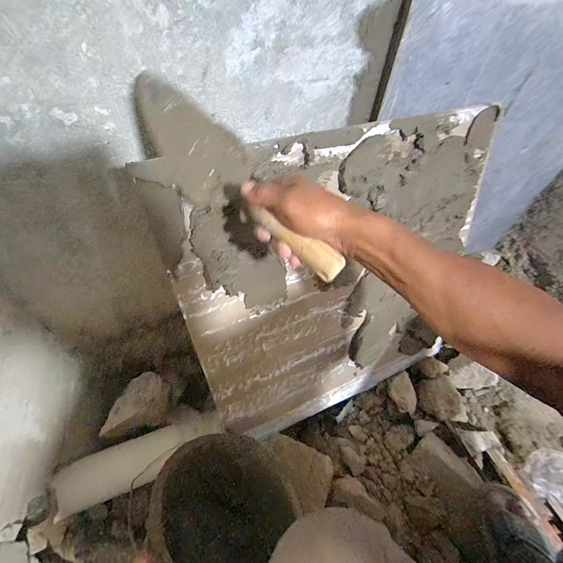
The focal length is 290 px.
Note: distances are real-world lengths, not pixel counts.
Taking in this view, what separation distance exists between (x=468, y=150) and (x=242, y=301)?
0.465 meters

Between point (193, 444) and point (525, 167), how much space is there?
929mm

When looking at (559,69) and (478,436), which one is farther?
(478,436)

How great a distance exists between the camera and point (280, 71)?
14.73 inches

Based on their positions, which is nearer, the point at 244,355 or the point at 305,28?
the point at 305,28

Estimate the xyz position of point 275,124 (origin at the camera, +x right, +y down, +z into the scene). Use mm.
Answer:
(-9, -230, 426)

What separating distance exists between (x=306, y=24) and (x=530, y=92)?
0.421m

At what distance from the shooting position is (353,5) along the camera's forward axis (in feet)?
1.131

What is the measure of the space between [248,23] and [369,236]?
28.2 centimetres

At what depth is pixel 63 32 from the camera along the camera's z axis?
28.7cm

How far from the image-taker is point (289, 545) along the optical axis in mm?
263

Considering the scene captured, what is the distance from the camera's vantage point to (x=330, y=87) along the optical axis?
0.411 m

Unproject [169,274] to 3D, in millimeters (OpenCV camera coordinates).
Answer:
(-152, -10, 394)

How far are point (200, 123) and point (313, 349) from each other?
0.440 metres

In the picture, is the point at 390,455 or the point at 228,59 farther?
the point at 390,455

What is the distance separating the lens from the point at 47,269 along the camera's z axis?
0.476 m

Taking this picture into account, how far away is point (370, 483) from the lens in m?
0.644

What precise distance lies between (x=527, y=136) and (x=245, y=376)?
75.3 centimetres

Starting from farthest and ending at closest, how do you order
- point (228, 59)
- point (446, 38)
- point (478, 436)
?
point (478, 436)
point (446, 38)
point (228, 59)

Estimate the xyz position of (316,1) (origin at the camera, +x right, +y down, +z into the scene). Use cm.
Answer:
(3.9, -31.9, 33.1)

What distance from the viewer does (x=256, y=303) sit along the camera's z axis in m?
0.477

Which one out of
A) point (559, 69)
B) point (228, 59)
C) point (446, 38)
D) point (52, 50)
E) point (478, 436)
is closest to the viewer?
point (52, 50)

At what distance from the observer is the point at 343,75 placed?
0.404 meters
